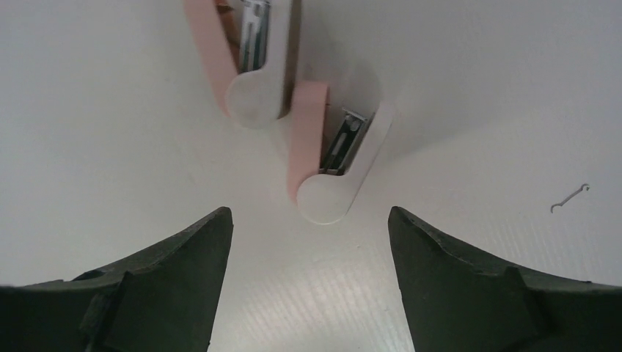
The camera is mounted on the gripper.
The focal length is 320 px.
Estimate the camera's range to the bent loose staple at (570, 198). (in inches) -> 6.5
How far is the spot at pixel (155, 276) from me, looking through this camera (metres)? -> 0.075
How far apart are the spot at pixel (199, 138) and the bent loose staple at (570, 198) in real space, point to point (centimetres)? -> 20.7
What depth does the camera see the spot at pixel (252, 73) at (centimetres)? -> 14.4
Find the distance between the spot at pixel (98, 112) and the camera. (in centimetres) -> 18.6
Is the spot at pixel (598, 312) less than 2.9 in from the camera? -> yes
